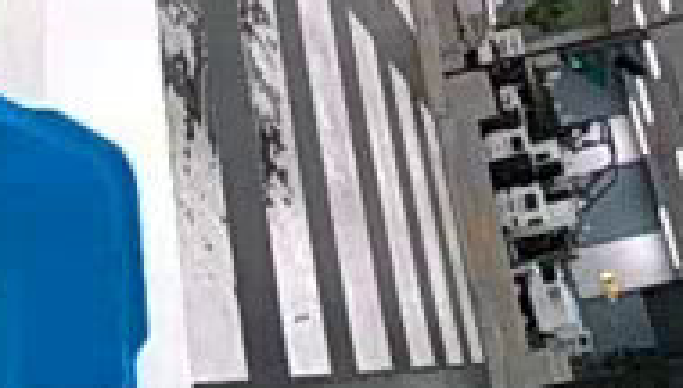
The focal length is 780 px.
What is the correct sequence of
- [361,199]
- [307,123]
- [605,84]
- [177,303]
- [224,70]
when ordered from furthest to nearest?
[605,84] > [361,199] > [307,123] > [224,70] > [177,303]

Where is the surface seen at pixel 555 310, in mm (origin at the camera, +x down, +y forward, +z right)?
(1358, 8927, 2497)

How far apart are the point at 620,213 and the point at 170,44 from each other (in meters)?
7.334

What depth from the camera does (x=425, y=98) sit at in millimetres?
6859

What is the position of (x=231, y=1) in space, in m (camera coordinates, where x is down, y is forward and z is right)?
(-0.745, 3.048, -0.416)

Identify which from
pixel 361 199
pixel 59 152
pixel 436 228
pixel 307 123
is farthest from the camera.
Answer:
pixel 436 228

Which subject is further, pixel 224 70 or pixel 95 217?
pixel 224 70

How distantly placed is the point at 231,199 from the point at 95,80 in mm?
2016

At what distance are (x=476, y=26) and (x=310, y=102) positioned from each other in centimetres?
481.5

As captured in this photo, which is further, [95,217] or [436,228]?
[436,228]

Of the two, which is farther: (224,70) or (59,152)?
(224,70)

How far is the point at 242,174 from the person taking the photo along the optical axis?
2760 millimetres

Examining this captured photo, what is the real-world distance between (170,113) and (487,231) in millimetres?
5551

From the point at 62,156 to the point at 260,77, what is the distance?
8.990 ft

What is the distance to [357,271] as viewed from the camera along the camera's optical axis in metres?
3.740

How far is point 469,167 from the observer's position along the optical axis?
24.989 ft

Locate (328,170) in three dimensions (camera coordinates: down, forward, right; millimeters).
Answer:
(-112, 3704, -50)

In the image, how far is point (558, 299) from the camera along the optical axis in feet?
29.301

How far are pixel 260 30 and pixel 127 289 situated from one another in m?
2.891

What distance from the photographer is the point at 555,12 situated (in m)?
7.937

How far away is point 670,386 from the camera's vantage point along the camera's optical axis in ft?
4.915

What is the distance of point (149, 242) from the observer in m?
0.634

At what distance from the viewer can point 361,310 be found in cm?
367.0
